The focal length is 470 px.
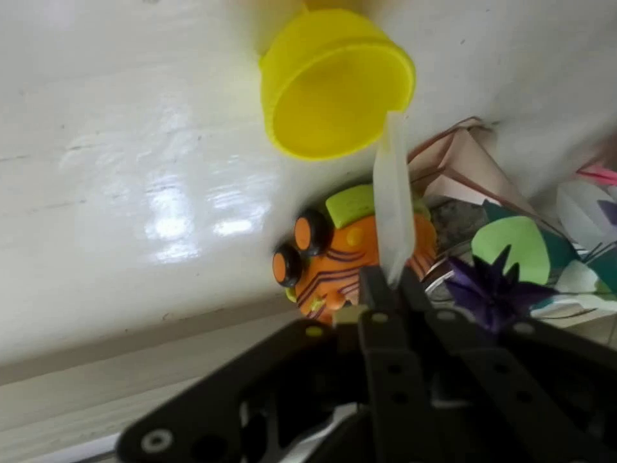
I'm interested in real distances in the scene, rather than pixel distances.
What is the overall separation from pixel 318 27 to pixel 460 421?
126mm

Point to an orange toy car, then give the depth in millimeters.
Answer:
(332, 271), 285 millimeters

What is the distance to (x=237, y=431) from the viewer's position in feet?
0.29

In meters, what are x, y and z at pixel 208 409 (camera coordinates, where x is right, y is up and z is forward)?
(-0.020, -0.035, 0.092)

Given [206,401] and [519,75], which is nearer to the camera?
[206,401]

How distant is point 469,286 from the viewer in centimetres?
21.5

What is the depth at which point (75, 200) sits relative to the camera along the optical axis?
8.85 inches

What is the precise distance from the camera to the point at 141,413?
389 millimetres

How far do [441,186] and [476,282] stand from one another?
10.7 centimetres

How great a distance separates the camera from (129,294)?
327 millimetres

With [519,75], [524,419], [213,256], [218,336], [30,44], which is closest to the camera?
[524,419]

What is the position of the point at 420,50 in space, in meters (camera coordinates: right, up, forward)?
(0.049, 0.080, 0.209)

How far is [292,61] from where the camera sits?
15.5 centimetres

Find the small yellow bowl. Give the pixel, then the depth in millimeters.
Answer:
(301, 54), 153 millimeters

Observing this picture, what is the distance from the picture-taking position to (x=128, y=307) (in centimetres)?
34.6

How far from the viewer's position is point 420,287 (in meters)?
0.15

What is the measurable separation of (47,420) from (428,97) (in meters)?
0.38

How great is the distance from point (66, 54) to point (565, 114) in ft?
0.92

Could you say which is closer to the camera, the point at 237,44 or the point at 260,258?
the point at 237,44
